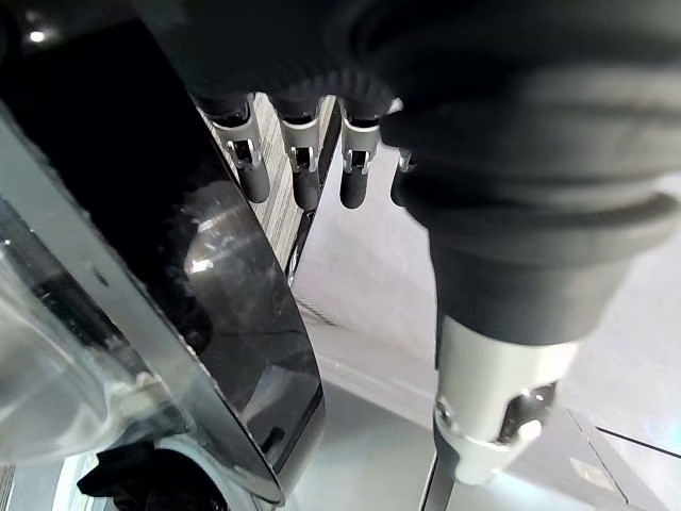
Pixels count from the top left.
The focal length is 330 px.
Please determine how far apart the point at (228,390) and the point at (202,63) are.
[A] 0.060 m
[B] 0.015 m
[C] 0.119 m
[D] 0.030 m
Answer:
[C]
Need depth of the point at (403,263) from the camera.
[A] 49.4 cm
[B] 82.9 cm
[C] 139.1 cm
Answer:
[B]
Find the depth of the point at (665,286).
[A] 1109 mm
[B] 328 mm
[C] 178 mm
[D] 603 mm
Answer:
[D]
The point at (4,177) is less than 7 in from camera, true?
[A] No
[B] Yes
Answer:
[B]
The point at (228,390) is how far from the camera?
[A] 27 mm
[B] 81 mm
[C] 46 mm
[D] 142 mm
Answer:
[D]
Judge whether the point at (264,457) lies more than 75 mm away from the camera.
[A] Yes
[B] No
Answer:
[A]
